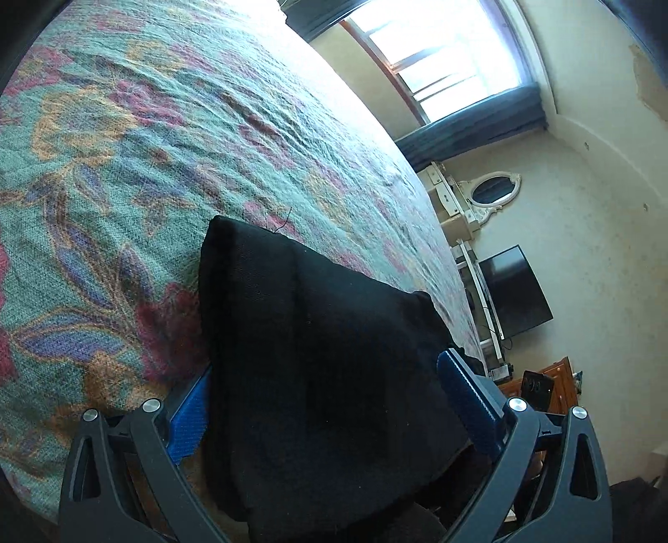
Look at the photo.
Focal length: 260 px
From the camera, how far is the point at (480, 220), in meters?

2.612

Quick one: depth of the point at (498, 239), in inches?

95.4

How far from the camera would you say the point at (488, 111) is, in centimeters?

227.1

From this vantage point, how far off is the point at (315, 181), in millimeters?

276

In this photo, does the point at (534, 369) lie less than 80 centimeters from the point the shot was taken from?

no

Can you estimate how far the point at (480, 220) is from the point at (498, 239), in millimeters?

328

